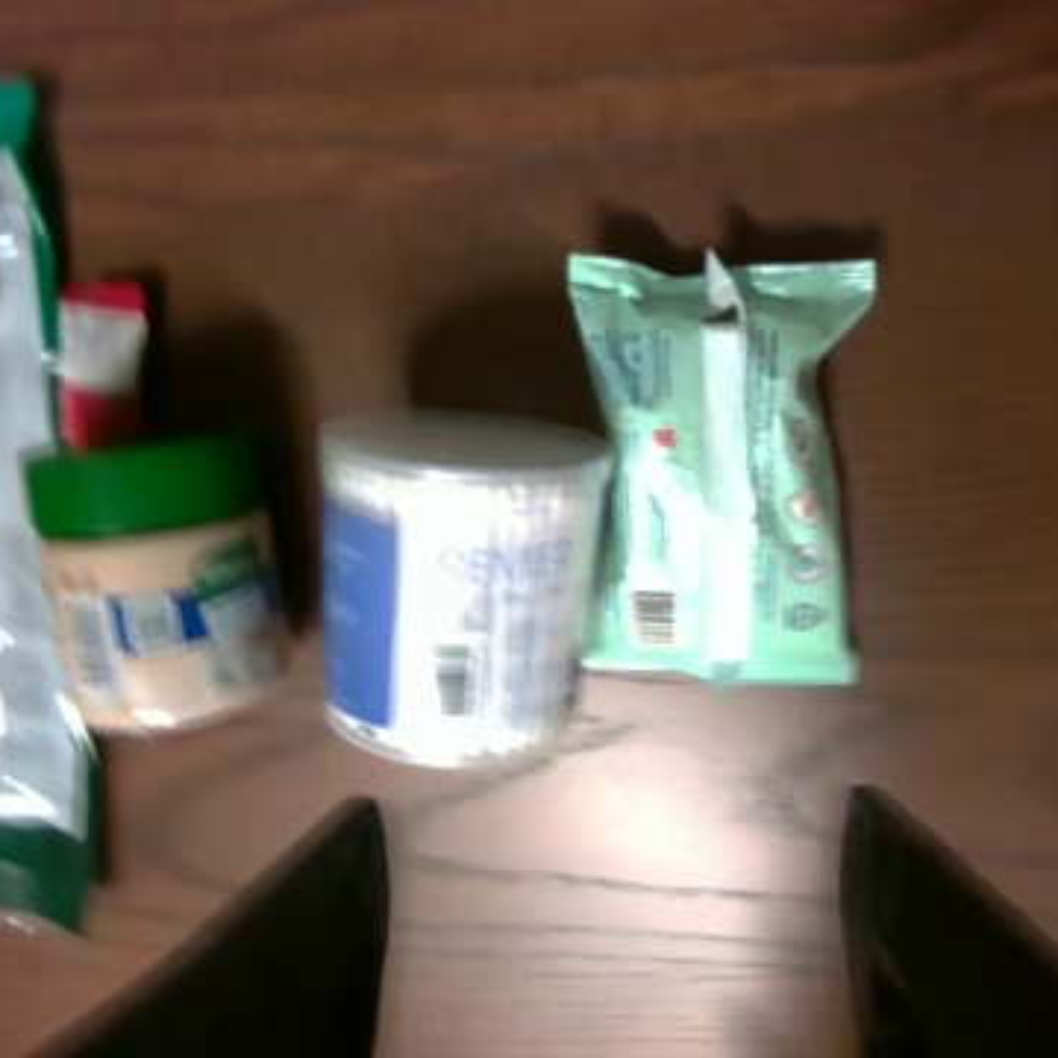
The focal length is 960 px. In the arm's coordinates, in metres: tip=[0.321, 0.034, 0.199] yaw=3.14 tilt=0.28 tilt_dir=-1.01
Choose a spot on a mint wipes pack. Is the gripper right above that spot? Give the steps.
Mint wipes pack: pixel (718, 606)
Going straight down, the gripper lands at: (697, 530)
Gap right in the picture ≈ 0.007 m
Gap up in the picture ≈ -0.024 m
Picture right, in the arm's axes = (cos(yaw), sin(yaw)) = (cos(3.14), sin(3.14)) = (-1.000, 0.002)
Picture up, in the arm's axes = (-sin(yaw), cos(yaw)) = (-0.002, -1.000)
Move = gap right × picture right + gap up × picture up = 0.007 × (-1.000, 0.002) + (-0.024) × (-0.002, -1.000) = (-0.007, 0.024) m
New position = tip + move = (0.321, 0.034) + (-0.007, 0.024) = (0.314, 0.058) m
Distance to move = √((-0.007)² + 0.024²) = 0.025 m
Lined up (within 0.02 m)? 0.025 ≥ 0.02, so no
